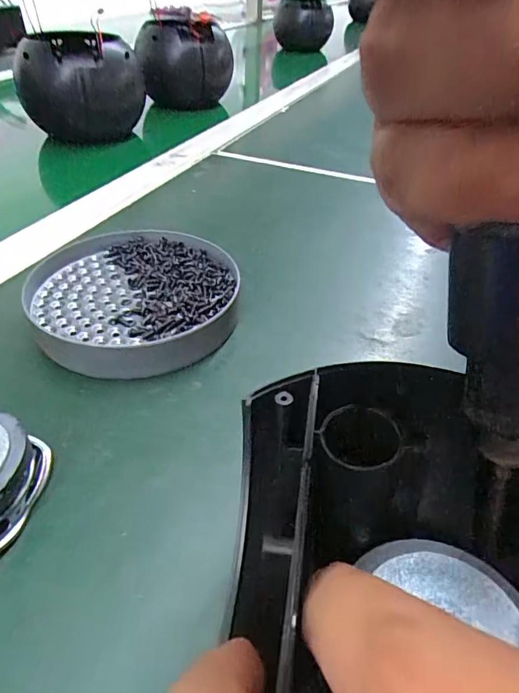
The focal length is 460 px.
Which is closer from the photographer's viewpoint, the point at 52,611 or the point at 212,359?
the point at 52,611

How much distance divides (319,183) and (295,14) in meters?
0.699

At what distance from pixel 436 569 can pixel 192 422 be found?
0.394ft

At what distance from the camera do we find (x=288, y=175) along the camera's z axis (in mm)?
435

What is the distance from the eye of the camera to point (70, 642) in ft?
0.450

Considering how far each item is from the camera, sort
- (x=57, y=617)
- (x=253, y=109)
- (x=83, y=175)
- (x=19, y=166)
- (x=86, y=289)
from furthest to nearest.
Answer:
(x=19, y=166) → (x=253, y=109) → (x=83, y=175) → (x=86, y=289) → (x=57, y=617)

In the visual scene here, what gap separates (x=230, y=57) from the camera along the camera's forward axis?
1.900ft

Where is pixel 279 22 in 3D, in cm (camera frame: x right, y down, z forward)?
(4.0, -67.5, 95.3)

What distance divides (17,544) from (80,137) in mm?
459

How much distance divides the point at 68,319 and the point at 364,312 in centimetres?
16.5

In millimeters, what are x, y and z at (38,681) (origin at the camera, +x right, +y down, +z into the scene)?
(-63, 95, 129)

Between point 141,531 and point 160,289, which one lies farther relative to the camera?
point 160,289

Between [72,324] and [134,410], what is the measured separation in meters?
0.063

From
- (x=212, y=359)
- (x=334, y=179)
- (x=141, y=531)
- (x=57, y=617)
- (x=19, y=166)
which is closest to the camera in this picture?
(x=57, y=617)

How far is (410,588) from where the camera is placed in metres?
0.104

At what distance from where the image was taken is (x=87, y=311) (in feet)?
0.784

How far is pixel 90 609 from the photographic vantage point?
144mm

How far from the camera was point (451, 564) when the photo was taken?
0.350 ft

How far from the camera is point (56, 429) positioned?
196 mm

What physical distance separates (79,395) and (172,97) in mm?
517

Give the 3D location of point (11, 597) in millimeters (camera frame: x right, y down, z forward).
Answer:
(-79, 80, 145)

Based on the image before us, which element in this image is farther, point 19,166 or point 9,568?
point 19,166

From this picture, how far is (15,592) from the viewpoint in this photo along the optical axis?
5.76 inches
